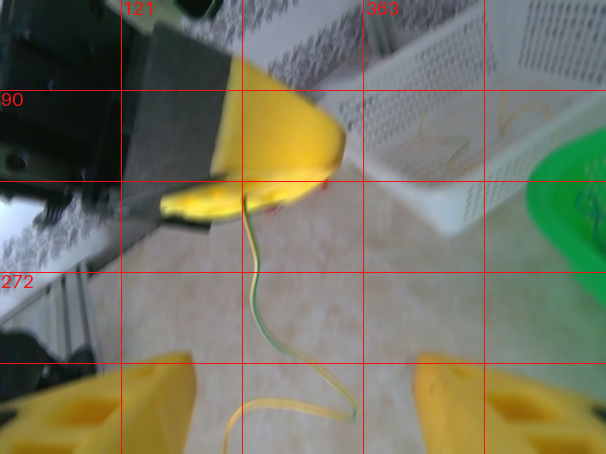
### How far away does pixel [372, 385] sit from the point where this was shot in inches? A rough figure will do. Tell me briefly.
That's 13 in.

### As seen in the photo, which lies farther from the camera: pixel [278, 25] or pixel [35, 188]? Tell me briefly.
pixel [278, 25]

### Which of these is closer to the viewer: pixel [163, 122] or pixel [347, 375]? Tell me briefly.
I'd say pixel [163, 122].

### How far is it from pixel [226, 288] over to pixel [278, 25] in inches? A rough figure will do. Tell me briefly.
approx 19 in

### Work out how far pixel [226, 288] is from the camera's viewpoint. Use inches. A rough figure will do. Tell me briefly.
19 in, roughly.

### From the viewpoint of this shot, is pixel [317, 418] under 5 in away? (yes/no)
No

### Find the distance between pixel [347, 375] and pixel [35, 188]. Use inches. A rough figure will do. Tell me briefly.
My estimate is 12 in.

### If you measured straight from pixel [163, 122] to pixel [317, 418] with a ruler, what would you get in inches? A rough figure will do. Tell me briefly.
About 12 in.

